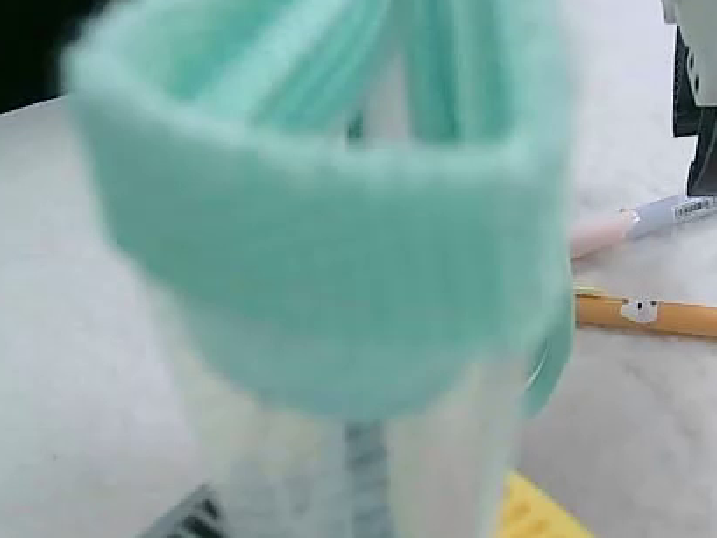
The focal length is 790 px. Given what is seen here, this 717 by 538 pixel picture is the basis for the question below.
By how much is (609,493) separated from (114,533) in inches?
6.33

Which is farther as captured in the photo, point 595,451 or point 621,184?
point 621,184

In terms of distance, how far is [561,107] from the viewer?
1.248 feet

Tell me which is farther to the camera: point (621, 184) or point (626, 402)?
point (621, 184)

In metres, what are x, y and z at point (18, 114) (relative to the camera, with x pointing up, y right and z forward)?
(0.085, -0.188, 0.451)

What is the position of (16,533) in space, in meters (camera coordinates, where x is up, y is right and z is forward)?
(-0.088, -0.113, 0.268)

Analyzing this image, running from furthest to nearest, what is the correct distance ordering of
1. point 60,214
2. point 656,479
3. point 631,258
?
point 60,214
point 631,258
point 656,479

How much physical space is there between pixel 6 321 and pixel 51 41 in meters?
0.33

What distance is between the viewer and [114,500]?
0.27 meters

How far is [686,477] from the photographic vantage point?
249 millimetres

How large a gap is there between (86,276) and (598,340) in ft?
0.72

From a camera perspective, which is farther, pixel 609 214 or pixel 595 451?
pixel 609 214

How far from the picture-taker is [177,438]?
287mm

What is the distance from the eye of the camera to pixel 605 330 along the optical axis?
296 millimetres

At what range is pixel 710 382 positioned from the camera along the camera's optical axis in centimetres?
27.3

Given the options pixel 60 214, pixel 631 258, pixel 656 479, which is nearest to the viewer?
pixel 656 479

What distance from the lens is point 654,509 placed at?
24.3 cm

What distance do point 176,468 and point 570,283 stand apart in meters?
0.16

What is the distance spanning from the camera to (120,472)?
0.28 meters

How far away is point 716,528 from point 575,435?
5.1 centimetres

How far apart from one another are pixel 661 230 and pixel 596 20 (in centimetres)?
18.0

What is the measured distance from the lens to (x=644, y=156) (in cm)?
36.6

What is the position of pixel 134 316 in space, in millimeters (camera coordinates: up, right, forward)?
(-20, -93, 333)
